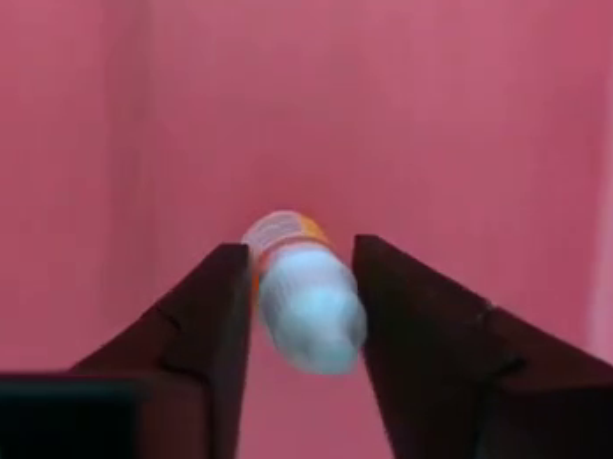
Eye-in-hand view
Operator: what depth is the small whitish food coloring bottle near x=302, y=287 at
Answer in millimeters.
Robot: 89 mm
